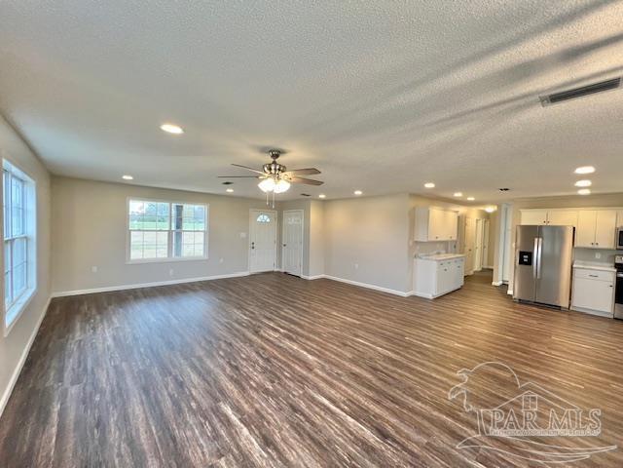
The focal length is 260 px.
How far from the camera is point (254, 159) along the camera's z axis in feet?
11.1

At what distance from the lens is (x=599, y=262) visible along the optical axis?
17.7 ft

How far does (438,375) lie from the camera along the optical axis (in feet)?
9.27

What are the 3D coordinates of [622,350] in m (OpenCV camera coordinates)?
(4.21, 1.57, 3.53)

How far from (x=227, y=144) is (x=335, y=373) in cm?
275

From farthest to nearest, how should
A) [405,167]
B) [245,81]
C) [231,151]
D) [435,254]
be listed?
[435,254] > [405,167] > [231,151] > [245,81]

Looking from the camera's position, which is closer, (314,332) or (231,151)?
(231,151)

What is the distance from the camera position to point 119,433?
1957 mm

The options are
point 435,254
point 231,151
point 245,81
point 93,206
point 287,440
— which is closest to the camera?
point 245,81

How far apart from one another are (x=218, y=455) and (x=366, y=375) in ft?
5.21

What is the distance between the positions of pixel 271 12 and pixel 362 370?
10.2ft

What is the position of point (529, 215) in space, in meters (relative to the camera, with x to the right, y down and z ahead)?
(5.02, -0.42, 6.01)

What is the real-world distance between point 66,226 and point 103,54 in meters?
5.68

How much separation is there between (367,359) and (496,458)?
57.5 inches

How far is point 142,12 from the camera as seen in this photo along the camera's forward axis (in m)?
1.11

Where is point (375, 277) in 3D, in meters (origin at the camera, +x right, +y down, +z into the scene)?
(1.65, 1.12, 6.76)

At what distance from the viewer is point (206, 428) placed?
2027mm

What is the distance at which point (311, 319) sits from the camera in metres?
4.46

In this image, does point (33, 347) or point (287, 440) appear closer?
point (287, 440)

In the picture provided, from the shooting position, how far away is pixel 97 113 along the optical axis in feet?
7.07

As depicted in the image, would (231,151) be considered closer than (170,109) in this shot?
No

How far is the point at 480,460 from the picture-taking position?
180 cm

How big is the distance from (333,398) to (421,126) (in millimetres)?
2558
